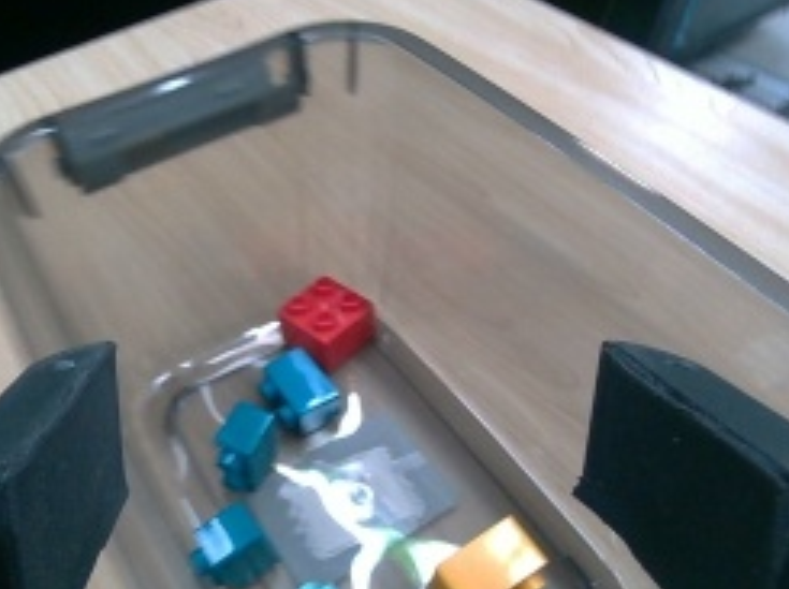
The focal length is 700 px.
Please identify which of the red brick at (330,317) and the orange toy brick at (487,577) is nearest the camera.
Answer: The orange toy brick.
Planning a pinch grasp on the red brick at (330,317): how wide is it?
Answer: 3.7 cm.
